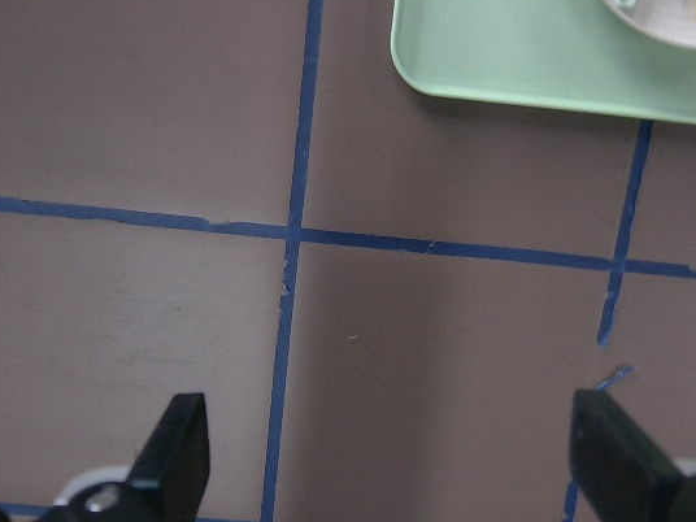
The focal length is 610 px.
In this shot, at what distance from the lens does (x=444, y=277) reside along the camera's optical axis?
1.462ft

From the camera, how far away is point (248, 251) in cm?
43.6

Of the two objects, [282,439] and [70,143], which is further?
[282,439]

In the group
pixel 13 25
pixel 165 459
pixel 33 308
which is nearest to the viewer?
pixel 165 459

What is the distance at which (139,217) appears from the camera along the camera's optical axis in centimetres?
42.8

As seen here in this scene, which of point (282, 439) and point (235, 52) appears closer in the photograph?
point (235, 52)

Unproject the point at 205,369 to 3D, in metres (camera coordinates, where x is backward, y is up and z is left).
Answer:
(-0.450, -0.081, 0.106)

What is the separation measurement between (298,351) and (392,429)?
9.6 cm

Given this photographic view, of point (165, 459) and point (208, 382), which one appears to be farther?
point (208, 382)

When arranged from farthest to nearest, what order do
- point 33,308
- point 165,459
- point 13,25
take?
point 33,308 > point 13,25 > point 165,459

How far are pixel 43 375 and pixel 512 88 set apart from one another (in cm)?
39.6

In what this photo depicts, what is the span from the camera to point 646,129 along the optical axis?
1.415 feet

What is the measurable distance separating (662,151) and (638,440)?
0.377 metres

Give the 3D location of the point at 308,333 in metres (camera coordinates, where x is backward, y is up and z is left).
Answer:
(-0.449, -0.053, 0.029)

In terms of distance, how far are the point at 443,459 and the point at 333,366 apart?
0.376 feet

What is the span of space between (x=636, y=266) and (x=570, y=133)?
11.2 centimetres

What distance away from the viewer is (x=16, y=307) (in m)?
0.436

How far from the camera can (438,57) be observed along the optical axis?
1.366ft

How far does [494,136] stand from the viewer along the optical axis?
42.8 centimetres

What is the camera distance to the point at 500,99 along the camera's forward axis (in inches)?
16.33

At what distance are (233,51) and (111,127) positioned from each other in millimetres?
99

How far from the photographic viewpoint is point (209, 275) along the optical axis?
0.438 metres

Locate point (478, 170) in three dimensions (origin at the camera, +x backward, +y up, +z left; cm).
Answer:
(-43.2, 6.4, -9.3)
